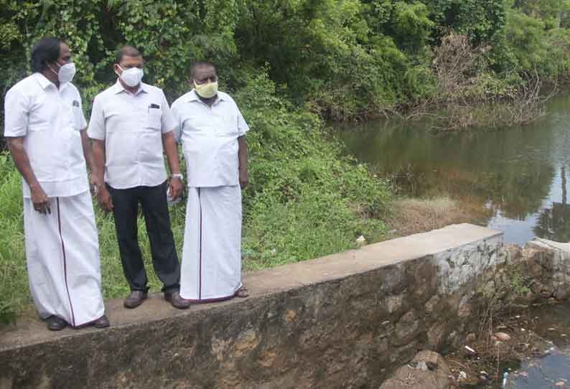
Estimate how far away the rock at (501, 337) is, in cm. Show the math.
Edge pixels: (494, 334), (510, 338)
Physical size ≈ 16.0 cm
Apparent size = √((510 − 494)² + (338 − 334)²) = 16 px
Focal length ≈ 630 px
Distance = focal length × physical size / apparent size = 630 × 16.0 / 16 = 630.0 cm
